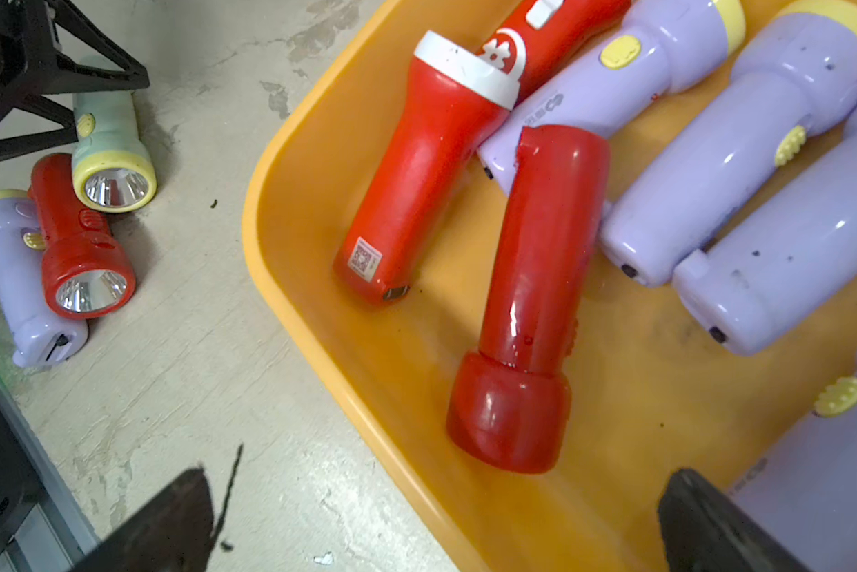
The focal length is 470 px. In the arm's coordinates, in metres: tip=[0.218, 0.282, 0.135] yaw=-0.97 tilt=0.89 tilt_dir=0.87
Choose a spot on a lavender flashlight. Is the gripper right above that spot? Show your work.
Lavender flashlight: pixel (48, 338)
Where the gripper would land: (512, 478)
Error right in the image ≈ -0.287 m
Error up in the image ≈ 0.064 m
Image right, in the arm's axes = (cos(yaw), sin(yaw)) = (cos(-0.97), sin(-0.97)) = (0.565, -0.825)
Image up, in the arm's axes = (-sin(yaw), cos(yaw)) = (0.825, 0.565)
Move = error right × image right + error up × image up = -0.287 × (0.565, -0.825) + 0.064 × (0.825, 0.565) = (-0.109, 0.273) m
Target = tip + move = (0.218, 0.282) + (-0.109, 0.273) = (0.109, 0.555) m
Length of the move = √((-0.109)² + 0.273²) = 0.294 m
Lined up (within 0.02 m)? 0.294 ≥ 0.02, so no
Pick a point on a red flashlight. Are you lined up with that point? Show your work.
Red flashlight: pixel (508, 410)
Where the gripper would land: (512, 478)
Error right in the image ≈ 0.001 m
Error up in the image ≈ 0.022 m
Image right, in the arm's axes = (cos(yaw), sin(yaw)) = (cos(-0.97), sin(-0.97)) = (0.565, -0.825)
Image up, in the arm's axes = (-sin(yaw), cos(yaw)) = (0.825, 0.565)
Move = error right × image right + error up × image up = 0.001 × (0.565, -0.825) + 0.022 × (0.825, 0.565) = (0.019, 0.012) m
Target = tip + move = (0.218, 0.282) + (0.019, 0.012) = (0.237, 0.294) m
Length of the move = √(0.019² + 0.012²) = 0.022 m
Lined up (within 0.02 m)? 0.022 ≥ 0.02, so no
